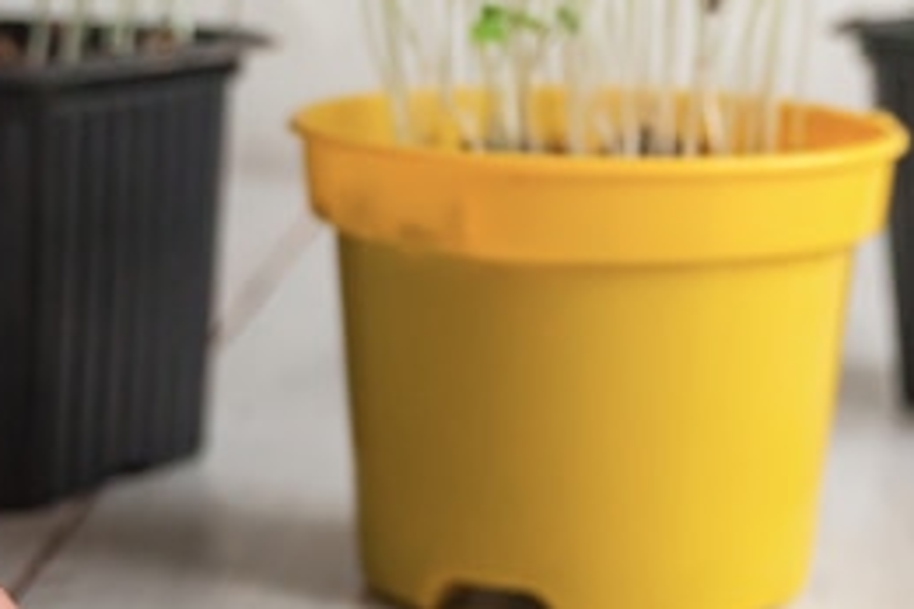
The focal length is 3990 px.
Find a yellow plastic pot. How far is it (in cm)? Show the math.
Pixel: (597, 362)
Opposite edges: (351, 369), (835, 355)
Size in the image = sqrt((835 - 351)**2 + (369 - 355)**2) = 484 px
Physical size ~ 7.8 cm
Depth = focal length * physical size / size in the image = 3990 * 7.8 / 484 = 64.3 cm
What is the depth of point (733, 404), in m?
0.644
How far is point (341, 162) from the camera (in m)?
0.644
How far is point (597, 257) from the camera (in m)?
0.628
